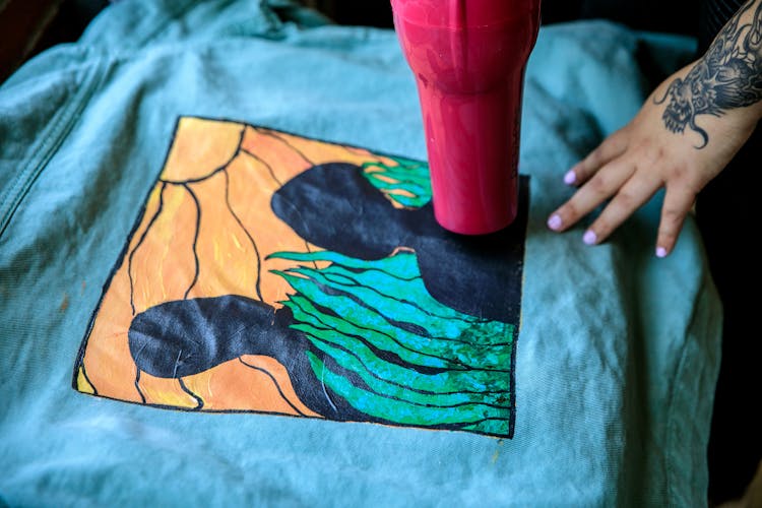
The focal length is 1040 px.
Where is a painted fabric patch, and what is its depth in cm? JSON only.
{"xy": [305, 291], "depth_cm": 79.8}
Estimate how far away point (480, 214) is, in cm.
81.4
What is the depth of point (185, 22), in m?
0.99
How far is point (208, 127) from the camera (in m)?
0.90
